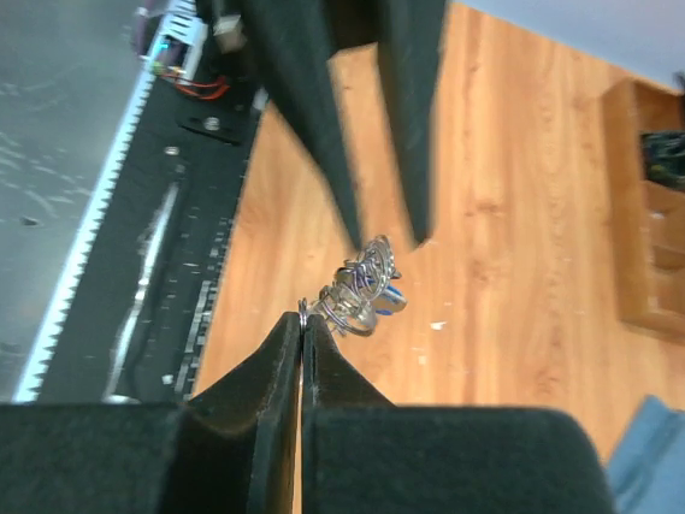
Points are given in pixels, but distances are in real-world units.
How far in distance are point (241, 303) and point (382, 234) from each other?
169 millimetres

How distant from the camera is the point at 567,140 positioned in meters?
0.651

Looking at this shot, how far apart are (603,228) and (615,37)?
361mm

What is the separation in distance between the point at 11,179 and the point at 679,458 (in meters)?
0.718

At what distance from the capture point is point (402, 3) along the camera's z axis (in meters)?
0.116

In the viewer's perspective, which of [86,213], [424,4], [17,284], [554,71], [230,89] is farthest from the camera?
[554,71]

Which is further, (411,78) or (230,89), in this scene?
(230,89)

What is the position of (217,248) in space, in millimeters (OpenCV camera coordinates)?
(-120, -8, 444)

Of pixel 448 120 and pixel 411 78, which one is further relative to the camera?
pixel 448 120

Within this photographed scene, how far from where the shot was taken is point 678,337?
585 mm

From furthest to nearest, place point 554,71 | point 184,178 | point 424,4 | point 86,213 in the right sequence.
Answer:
point 554,71 > point 184,178 > point 86,213 > point 424,4

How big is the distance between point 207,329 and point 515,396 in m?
0.321

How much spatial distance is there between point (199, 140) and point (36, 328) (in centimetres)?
23.0

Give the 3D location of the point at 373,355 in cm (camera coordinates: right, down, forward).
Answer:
(3.0, 9.6, 45.7)

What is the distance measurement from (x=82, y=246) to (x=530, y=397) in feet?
1.527

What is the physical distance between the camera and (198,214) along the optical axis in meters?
0.449

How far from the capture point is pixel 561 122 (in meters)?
0.660

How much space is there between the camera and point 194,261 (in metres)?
0.432

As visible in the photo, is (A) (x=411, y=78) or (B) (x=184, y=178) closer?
(A) (x=411, y=78)

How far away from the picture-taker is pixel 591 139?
0.667 meters

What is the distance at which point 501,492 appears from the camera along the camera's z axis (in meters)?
0.030

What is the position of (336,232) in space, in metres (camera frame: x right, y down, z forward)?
(-0.007, -0.025, 0.490)

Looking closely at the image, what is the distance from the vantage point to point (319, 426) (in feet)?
0.107
